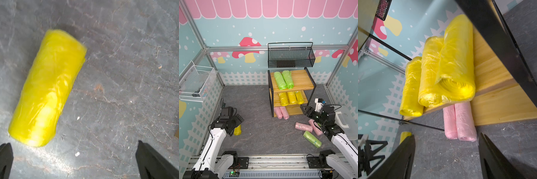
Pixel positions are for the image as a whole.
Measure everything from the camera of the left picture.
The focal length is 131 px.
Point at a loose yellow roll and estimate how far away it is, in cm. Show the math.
Pixel: (48, 88)
Opposite edges: (25, 144), (70, 34)
Apparent size = √((70 - 25)² + (144 - 34)²) = 119 px
True size ≈ 13.3 cm
Depth = focal length · true size / apparent size = 131 · 13.3 / 119 = 14.6 cm
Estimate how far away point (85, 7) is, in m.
0.20
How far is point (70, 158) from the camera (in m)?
0.22
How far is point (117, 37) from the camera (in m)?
0.22
